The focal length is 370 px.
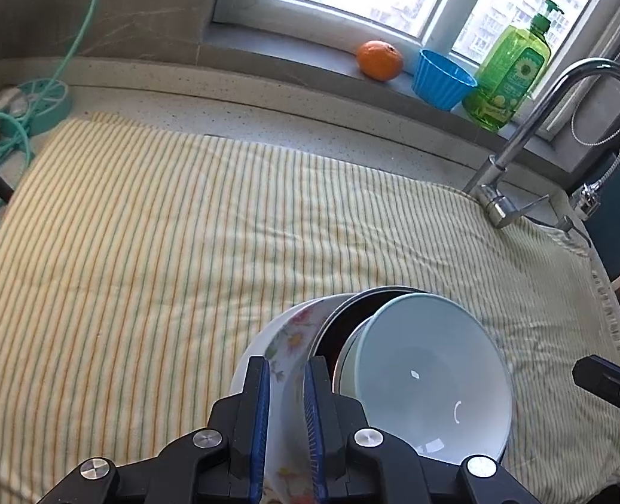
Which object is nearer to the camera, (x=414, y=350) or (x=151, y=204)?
(x=414, y=350)

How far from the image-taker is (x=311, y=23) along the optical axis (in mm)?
544

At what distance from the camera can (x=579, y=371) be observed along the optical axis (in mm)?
170

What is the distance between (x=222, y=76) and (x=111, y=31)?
18.9 centimetres

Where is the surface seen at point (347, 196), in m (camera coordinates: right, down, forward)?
(0.043, -0.064, 0.420)

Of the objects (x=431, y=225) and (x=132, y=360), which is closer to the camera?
(x=132, y=360)

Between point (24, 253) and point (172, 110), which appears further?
point (172, 110)

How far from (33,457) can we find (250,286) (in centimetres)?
22.6

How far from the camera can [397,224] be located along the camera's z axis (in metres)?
0.421

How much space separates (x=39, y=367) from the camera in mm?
208

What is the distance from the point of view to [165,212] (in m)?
0.324

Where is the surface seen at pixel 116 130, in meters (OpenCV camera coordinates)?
(-0.225, -0.148, 0.374)

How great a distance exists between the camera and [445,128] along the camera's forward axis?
0.598 m

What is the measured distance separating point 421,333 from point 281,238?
188mm

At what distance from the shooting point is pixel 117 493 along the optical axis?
0.183 feet

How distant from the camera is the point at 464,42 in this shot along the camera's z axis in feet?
1.986

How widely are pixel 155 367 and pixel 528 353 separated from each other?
405 mm

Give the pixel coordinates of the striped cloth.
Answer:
[174,257]
